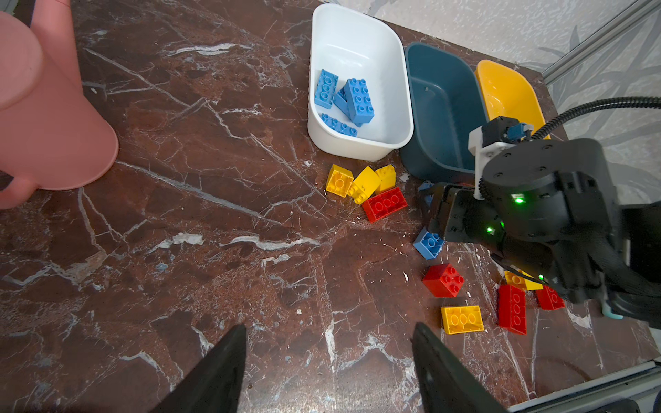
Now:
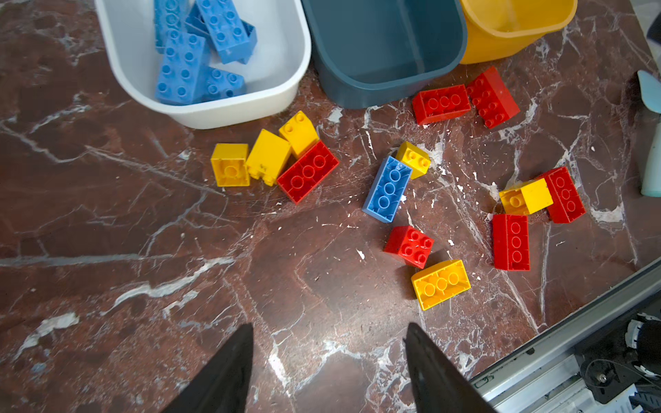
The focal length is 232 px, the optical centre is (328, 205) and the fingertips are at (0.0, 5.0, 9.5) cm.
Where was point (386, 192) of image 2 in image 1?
[433, 236]
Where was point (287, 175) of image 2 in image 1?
[374, 199]
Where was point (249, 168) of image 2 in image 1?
[354, 185]
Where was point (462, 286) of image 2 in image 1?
[478, 328]
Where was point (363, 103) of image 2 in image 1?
[426, 175]
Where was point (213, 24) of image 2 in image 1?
[358, 101]
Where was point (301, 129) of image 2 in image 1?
[389, 175]
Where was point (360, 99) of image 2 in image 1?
[427, 171]
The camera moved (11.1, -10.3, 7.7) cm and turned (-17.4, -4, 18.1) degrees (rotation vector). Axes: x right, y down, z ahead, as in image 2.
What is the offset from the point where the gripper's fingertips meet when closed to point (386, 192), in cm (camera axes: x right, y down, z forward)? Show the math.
Match in image 1: (433, 236)
Lens distortion: small
Without the rotation = (433, 236) rotated by (17.4, 4, -18.1) degrees = (450, 127)
Parallax in y = 127 - 192 = -65 px
Pixels from centre = 127 - 205 = -78 px
Depth = (focal length · move down - pixels from centre · move ahead) / parallax = (232 · (-10.3) - (-78) · 7.7) / (-65) = (-2389.6 - (-600.6)) / (-65) = -1789 / (-65) = 27.5 cm
Right of the camera = (x - centre x) · depth / focal length = (386 - 328) · 27.5 / 232 = 6.9 cm
Down from the camera = (y - centre y) · depth / focal length = (192 - 205) · 27.5 / 232 = -1.5 cm
From the fingertips = (right, down, depth) - fingertips = (6.9, -1.5, 27.5) - (0.0, 5.0, 9.5) = (6.9, -6.5, 18.0) cm
Between the fingers? no
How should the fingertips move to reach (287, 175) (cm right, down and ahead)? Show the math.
Match in image 1: (374, 199)
Lens distortion: small
Without the rotation = (374, 199) rotated by (17.4, 4, -18.1) degrees = (378, 108)
Parallax in x = 378 - 287 = 91 px
Pixels from centre = 378 - 328 = 50 px
Depth = (focal length · move right - pixels from centre · move ahead) / parallax = (232 · 11.1 - 50 · 7.7) / 91 = (2575.2 - 385) / 91 = 2190.2 / 91 = 24.1 cm
Right of the camera = (x - centre x) · depth / focal length = (287 - 328) · 24.1 / 232 = -4.3 cm
Down from the camera = (y - centre y) · depth / focal length = (175 - 205) · 24.1 / 232 = -3.1 cm
From the fingertips = (right, down, depth) - fingertips = (-4.3, -3.1, 24.1) - (0.0, 5.0, 9.5) = (-4.3, -8.1, 14.6) cm
Between the fingers? no
